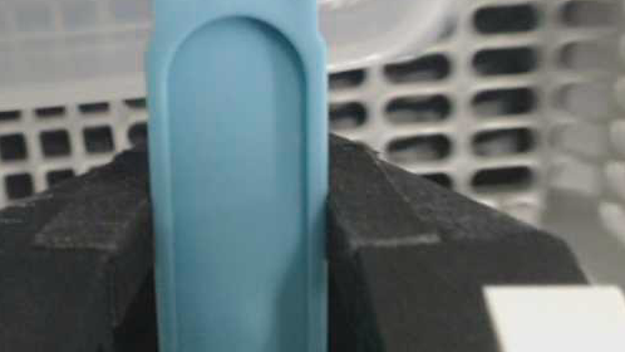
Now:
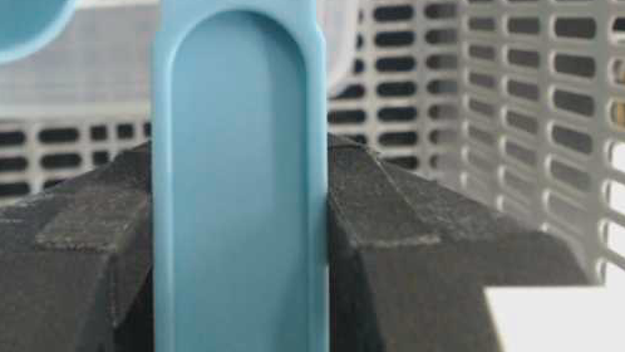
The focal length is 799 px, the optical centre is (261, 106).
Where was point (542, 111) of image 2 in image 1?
out of view
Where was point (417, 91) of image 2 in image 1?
[539, 21]
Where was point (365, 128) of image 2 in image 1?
[450, 87]
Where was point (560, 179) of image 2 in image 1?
out of view
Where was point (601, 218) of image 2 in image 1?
out of view
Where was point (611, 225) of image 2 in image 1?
out of view
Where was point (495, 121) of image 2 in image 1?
out of view
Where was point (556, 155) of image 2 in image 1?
out of view
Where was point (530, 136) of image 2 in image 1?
out of view
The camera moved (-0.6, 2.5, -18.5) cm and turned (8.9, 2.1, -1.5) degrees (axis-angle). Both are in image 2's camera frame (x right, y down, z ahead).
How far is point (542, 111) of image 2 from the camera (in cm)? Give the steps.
Same point in image 1: out of view, so can't triangulate
Estimated depth ≈ 36.5 cm
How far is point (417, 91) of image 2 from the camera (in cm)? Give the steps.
Same point in image 1: (539, 21)
Lens distortion: small
Without the rotation = (539, 21) rotated by (-8.9, -2.1, 1.5) degrees = (506, 153)
Shift in x = 506 - 417 = 89 px
Pixels from centre = 506 - 261 = 245 px
Depth = (focal length × move right - pixels from centre × move ahead) / shift = (799 × (-0.6) - 245 × (-18.5)) / 89 = (-479.4 - (-4532.5)) / 89 = 4053.1 / 89 = 45.5 cm
